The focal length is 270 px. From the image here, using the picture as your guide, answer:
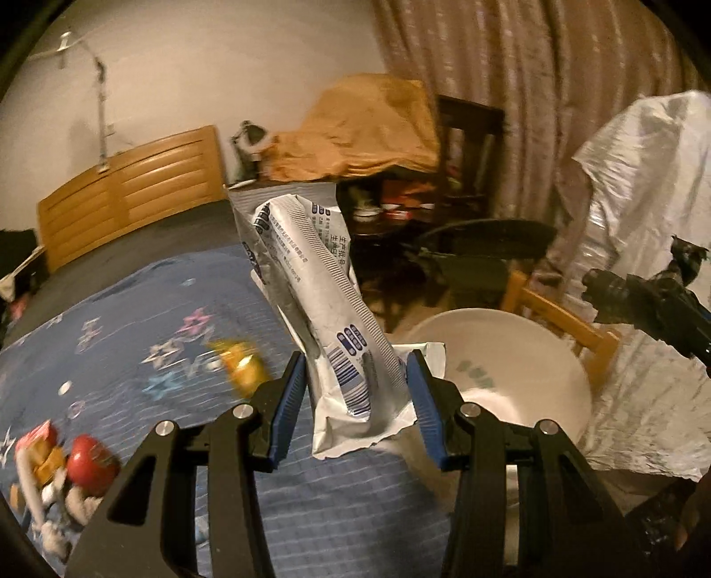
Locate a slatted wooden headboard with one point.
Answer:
(129, 191)

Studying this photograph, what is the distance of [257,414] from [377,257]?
1263 millimetres

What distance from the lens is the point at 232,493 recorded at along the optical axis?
1.70 inches

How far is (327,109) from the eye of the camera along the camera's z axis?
143.3 centimetres

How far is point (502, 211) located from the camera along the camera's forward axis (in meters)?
1.09

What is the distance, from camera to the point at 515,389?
14.61 inches

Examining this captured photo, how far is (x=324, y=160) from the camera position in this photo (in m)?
1.27

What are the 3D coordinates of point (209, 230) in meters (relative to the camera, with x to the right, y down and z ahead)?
(-0.638, -0.275, 1.026)

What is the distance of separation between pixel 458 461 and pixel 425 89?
5.782 feet

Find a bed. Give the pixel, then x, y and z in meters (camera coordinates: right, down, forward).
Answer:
(133, 320), at (-0.494, 0.059, 0.447)

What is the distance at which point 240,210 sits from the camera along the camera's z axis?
0.12 meters

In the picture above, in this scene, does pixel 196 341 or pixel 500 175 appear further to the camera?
pixel 500 175

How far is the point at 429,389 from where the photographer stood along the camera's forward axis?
89 millimetres

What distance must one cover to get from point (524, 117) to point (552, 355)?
3.293ft

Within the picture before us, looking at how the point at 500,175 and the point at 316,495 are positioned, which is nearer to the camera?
the point at 316,495

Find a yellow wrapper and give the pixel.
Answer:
(242, 367)

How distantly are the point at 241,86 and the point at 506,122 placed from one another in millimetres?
1617

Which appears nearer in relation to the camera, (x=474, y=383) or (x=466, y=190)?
(x=474, y=383)

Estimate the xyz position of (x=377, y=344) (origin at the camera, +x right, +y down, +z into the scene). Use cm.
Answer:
(0.8, 2.1, 11.1)

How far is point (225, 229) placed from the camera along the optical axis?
3.334 ft
